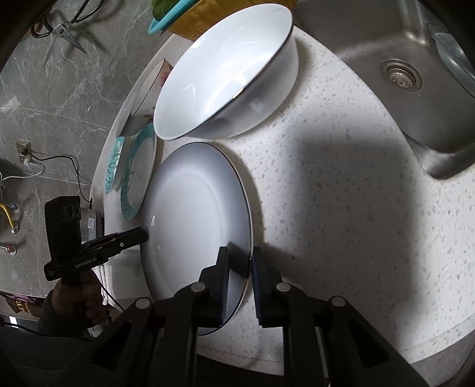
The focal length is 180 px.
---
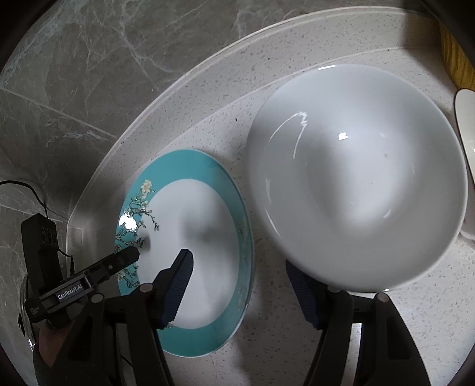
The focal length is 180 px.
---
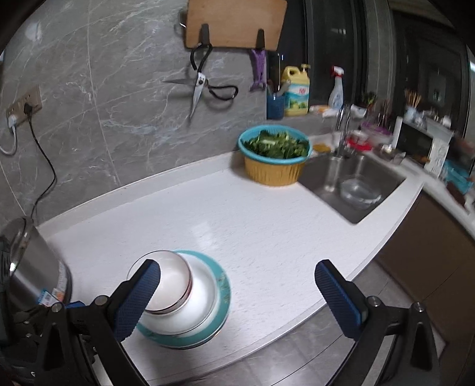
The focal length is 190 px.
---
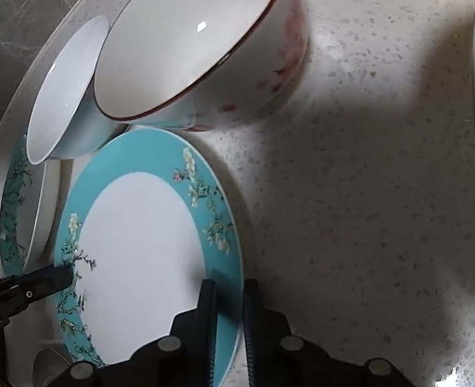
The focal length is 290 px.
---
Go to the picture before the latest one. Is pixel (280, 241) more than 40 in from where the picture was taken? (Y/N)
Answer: N
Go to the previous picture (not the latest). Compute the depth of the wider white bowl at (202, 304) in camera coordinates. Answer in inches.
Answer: It's roughly 10.5 in from the lens.
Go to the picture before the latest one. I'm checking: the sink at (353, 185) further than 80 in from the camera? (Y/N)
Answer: N
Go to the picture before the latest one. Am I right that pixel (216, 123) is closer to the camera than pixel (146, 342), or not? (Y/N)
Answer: N
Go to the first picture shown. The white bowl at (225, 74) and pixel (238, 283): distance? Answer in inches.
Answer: I get 8.8 in.
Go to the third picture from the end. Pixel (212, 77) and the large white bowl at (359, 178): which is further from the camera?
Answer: Pixel (212, 77) is more distant.
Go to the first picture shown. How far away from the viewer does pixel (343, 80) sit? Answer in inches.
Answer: Looks like 4.0 in.
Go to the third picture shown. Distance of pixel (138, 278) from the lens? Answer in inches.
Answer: Maybe 3.2 in.
